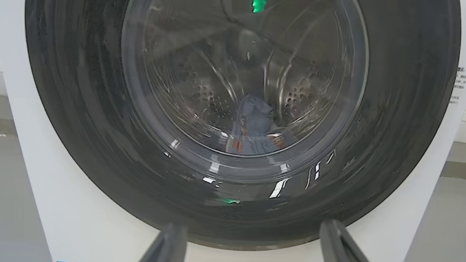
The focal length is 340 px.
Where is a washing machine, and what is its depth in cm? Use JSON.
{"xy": [240, 67], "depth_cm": 42.0}
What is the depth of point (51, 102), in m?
0.364
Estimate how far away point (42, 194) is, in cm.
45.6
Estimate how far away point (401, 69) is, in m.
0.366
